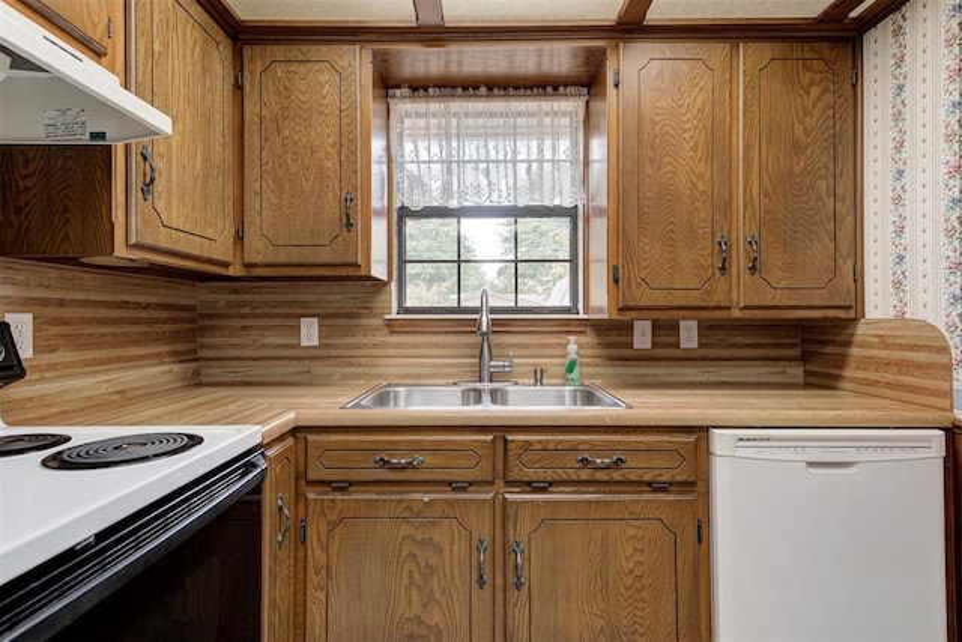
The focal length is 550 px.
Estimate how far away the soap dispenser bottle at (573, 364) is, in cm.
215.2
